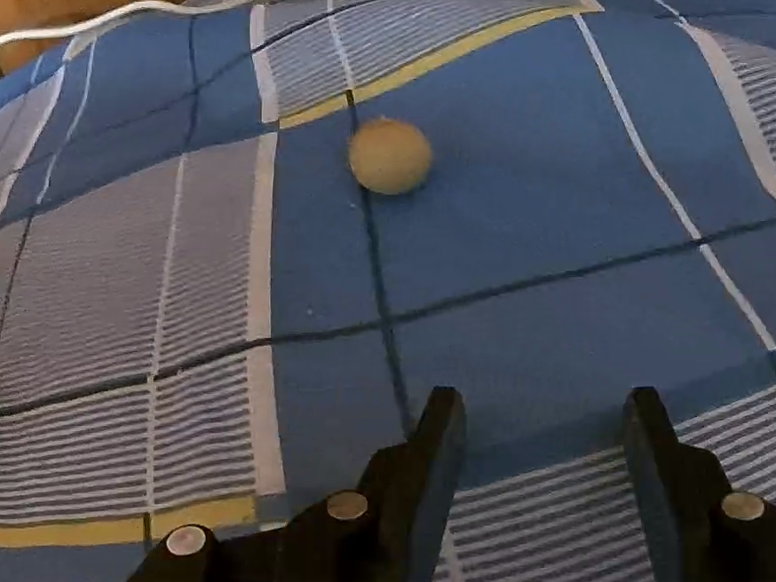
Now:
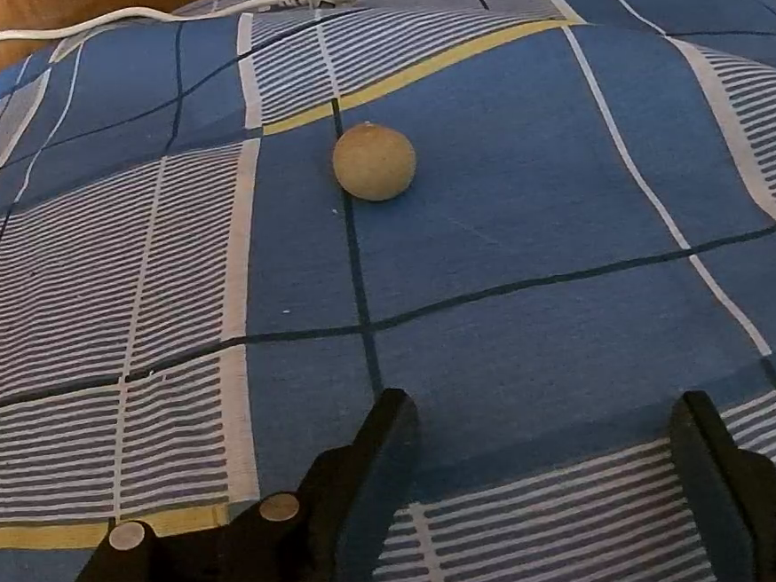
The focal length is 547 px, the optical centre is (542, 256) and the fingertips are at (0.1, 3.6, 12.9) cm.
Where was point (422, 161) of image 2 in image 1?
[437, 155]
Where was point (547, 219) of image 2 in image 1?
[562, 211]
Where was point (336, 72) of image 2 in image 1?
[349, 63]
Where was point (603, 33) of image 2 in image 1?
[614, 20]
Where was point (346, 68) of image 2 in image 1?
[360, 59]
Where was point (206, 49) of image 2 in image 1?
[219, 42]
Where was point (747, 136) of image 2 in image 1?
[759, 123]
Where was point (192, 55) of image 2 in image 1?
[205, 49]
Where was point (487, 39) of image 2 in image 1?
[500, 28]
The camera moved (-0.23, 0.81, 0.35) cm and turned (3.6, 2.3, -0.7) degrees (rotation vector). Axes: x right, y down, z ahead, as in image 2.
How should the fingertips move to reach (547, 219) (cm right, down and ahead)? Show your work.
Same point in image 1: (562, 211)
Lens distortion: small
Without the rotation = (562, 211) rotated by (-3.6, -2.3, 0.7) degrees = (540, 246)
Parallax in y = 246 - 219 = 27 px
Pixels from centre = 246 - 256 = -10 px
Depth = (focal length × move down - pixels from centre × move ahead) / parallax = (547 × 0.81 - (-10) × 0.35) / 27 = (443.07 - (-3.5)) / 27 = 446.57 / 27 = 16.5 cm
Right of the camera = (x - centre x) × depth / focal length = (547 - 542) × 16.5 / 547 = 0.2 cm
Down from the camera = (y - centre y) × depth / focal length = (219 - 256) × 16.5 / 547 = -1.1 cm
From the fingertips = (right, down, depth) - fingertips = (0.2, -1.1, 16.5) - (0.1, 3.6, 12.9) = (0.1, -4.7, 3.6) cm
Is that point where the fingertips would close? no
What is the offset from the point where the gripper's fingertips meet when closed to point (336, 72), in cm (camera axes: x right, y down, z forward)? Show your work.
Same point in image 1: (349, 63)
Lens distortion: noticeable, but triangulation still works here
Without the rotation = (349, 63) rotated by (-3.6, -2.3, 0.7) degrees = (330, 96)
Parallax in y = 96 - 72 = 24 px
Pixels from centre = 96 - 256 = -160 px
Depth = (focal length × move down - pixels from centre × move ahead) / parallax = (547 × 0.81 - (-160) × 0.35) / 24 = (443.07 - (-56)) / 24 = 499.07 / 24 = 20.8 cm
Right of the camera ≈ -8.6 cm
Down from the camera ≈ -7.7 cm
From the fingertips = (right, down, depth) - fingertips = (-8.6, -7.7, 20.8) - (0.1, 3.6, 12.9) = (-8.7, -11.3, 7.9) cm
Is that point where the fingertips would close? no
